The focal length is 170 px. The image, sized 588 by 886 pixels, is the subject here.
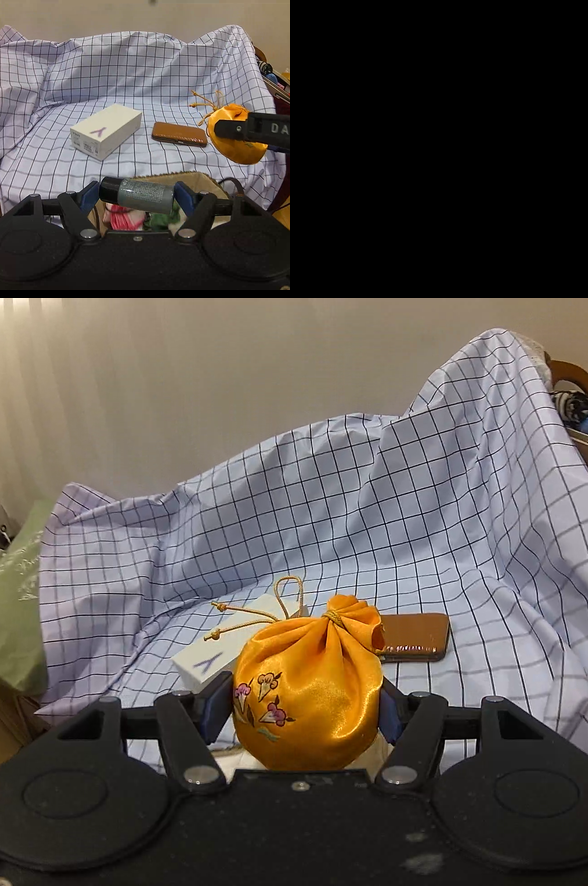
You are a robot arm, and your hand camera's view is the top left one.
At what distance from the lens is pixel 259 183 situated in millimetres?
364

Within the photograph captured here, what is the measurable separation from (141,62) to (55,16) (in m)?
0.41

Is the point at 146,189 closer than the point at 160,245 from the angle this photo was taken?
No

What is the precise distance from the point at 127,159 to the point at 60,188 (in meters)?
0.16

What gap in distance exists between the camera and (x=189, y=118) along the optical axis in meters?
0.58

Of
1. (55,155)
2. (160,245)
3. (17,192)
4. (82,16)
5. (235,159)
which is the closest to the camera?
(160,245)

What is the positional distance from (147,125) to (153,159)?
165 mm

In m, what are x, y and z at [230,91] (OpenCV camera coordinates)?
(0.311, -0.193, 0.523)

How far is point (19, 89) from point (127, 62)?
39.3cm

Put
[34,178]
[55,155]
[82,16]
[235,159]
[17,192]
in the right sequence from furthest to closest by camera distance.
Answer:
[82,16] > [55,155] > [34,178] > [17,192] > [235,159]

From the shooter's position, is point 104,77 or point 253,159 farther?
point 104,77

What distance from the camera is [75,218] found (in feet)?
0.22

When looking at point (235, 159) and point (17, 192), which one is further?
point (17, 192)

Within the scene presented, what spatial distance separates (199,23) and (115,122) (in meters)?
0.58

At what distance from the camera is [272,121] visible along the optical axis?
92 mm

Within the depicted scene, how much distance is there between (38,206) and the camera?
74 mm

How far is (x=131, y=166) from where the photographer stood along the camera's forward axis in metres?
0.35

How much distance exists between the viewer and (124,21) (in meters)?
0.51

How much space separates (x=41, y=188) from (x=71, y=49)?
0.51 m

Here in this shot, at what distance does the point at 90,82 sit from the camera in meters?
0.56

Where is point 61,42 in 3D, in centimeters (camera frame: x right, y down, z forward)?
(-32.4, -40.3, 49.9)

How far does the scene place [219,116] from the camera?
173 millimetres

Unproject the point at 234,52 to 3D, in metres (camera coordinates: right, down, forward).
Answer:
(0.388, -0.392, 0.555)
